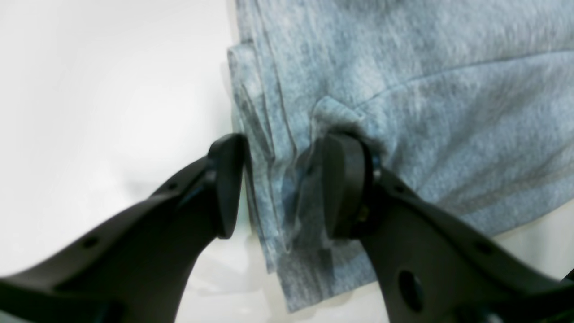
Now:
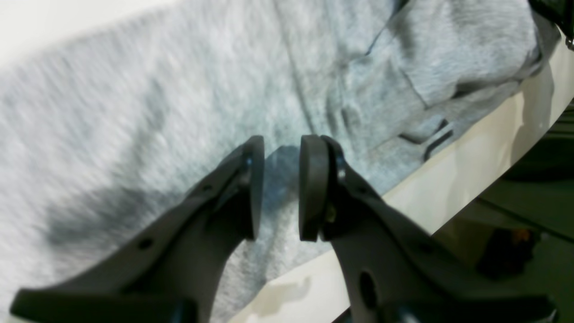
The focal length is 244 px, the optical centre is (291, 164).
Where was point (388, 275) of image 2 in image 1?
on the gripper
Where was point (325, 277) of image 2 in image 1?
out of view
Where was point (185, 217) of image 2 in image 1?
on the gripper
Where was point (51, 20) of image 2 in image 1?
out of view
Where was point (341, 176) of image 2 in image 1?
on the gripper
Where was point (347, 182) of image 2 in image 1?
on the gripper
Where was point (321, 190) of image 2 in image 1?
on the gripper
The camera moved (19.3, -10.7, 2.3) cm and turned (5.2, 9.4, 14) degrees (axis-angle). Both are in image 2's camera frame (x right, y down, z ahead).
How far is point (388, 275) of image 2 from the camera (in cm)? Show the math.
In image 1: it moves with the camera, so can't triangulate
Depth ~ 6.4 cm
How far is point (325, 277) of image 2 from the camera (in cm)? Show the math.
In image 1: out of view, so can't triangulate
Depth ~ 18.4 cm
